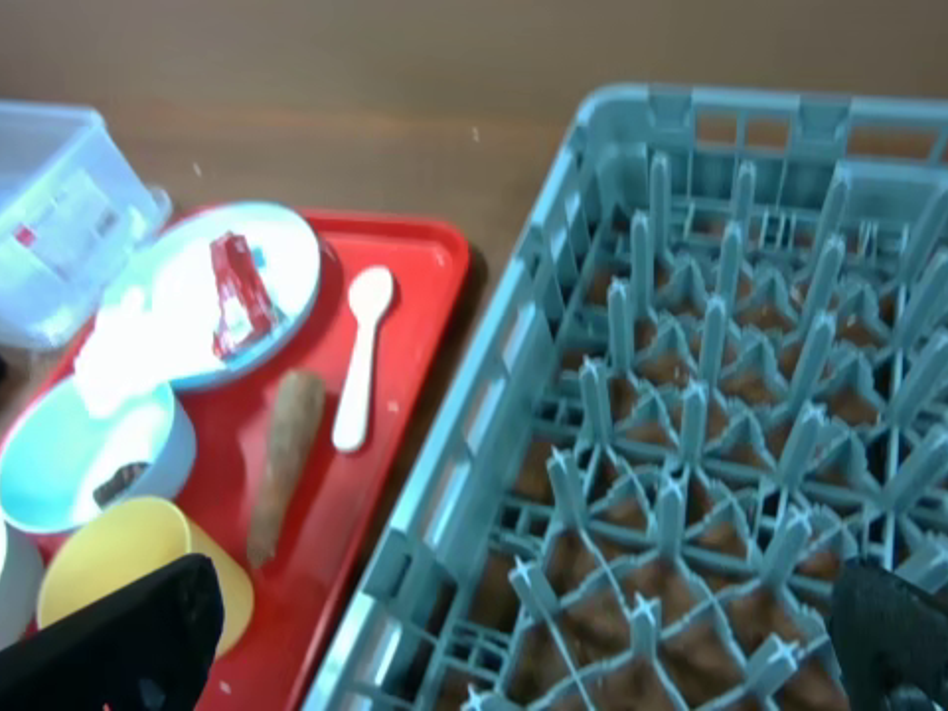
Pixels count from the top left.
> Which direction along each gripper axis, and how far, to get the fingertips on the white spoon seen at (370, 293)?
It's 12.1 cm left, 9.0 cm down and 39.3 cm forward in the gripper's frame.
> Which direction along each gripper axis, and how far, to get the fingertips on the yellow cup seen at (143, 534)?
In the end effector's own frame, reaching the yellow cup seen at (143, 534) takes a move of 20.0 cm left, 15.1 cm down and 18.8 cm forward.
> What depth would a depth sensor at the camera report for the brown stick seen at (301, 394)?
Approximately 41.8 cm.
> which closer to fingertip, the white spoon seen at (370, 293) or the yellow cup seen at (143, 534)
Nearer: the yellow cup
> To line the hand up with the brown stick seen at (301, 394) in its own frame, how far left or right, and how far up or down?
The in-plane displacement from the gripper axis to the brown stick seen at (301, 394) amounts to 14.8 cm left and 12.6 cm down.
